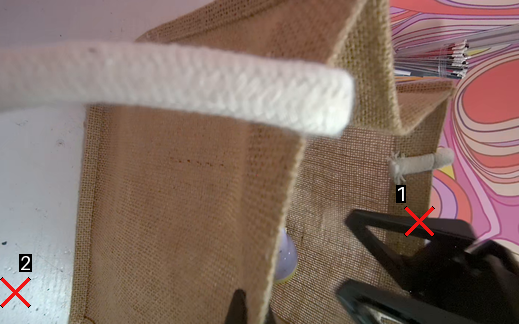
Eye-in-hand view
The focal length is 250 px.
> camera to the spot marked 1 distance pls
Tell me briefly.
181 millimetres from the camera.
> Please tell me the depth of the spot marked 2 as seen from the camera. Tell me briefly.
Looks like 191 millimetres.
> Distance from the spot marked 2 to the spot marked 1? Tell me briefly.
Close to 320 millimetres.
